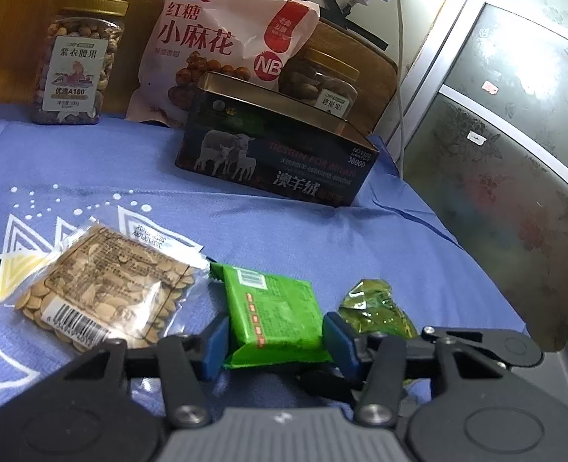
Checking: how far is point column 43, row 193 from the green snack packet seen at column 275, row 316? Reply in plain English. Don't guess: give "NOT_FOUND" if it isn't shown.
Answer:
The vector from point column 43, row 193 to the green snack packet seen at column 275, row 316 has a length of 18.0 cm.
Farther one, point column 364, row 79 or point column 456, row 269? Reply in plain English.
Answer:
For point column 364, row 79 versus point column 456, row 269, the deeper object is point column 364, row 79.
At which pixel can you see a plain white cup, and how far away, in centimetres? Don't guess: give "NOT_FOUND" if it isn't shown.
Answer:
NOT_FOUND
Point to a crumpled olive-green wrapper, then give the depth in centimetres. Don't guess: give "NOT_FOUND" if it isn't shown.
Answer:
column 376, row 312, 21.3 cm
